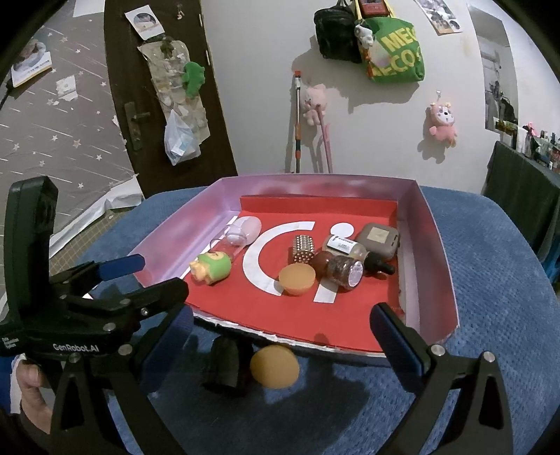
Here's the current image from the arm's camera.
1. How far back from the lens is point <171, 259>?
around 10.8 in
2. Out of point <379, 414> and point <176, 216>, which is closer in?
point <379, 414>
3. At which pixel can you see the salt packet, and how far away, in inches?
not in this picture
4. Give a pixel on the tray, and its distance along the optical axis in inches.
<438, 245>, 5.7 in
